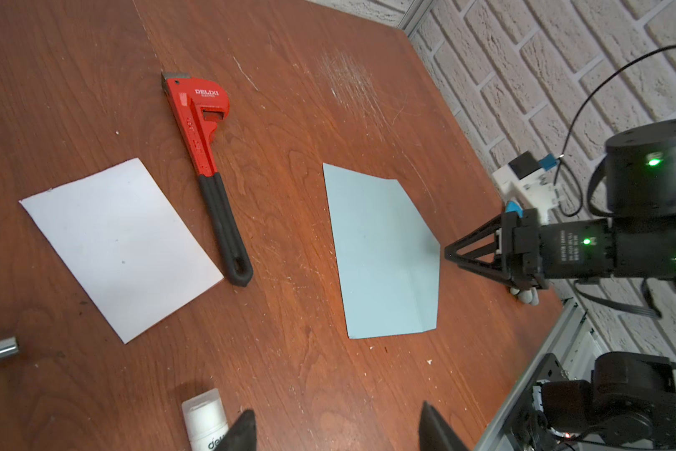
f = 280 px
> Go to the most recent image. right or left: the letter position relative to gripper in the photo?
left
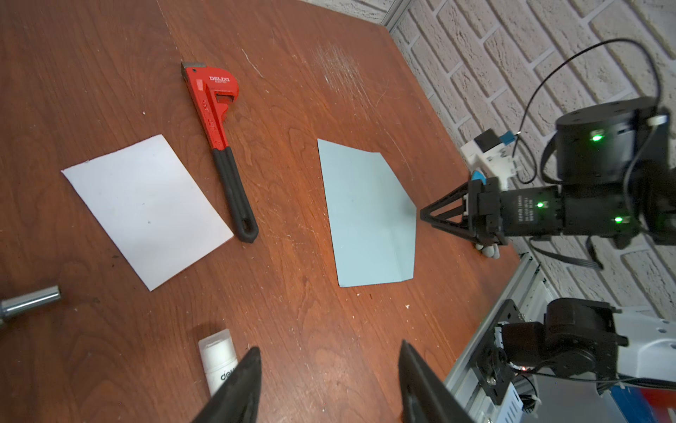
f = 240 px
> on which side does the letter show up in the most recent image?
left
